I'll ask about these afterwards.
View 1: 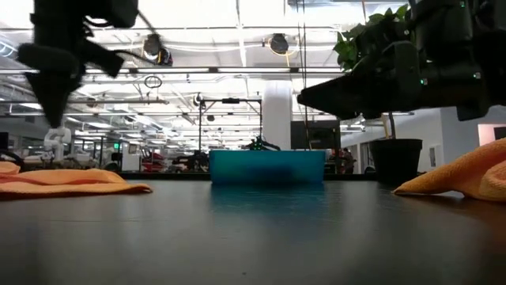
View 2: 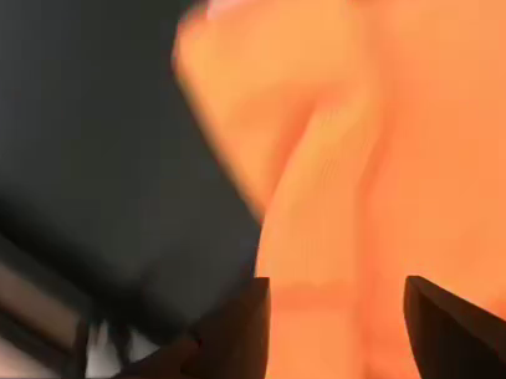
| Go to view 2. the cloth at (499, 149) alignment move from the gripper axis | right 6.8 cm, up 3.0 cm |
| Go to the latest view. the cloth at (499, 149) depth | 15.9 cm |
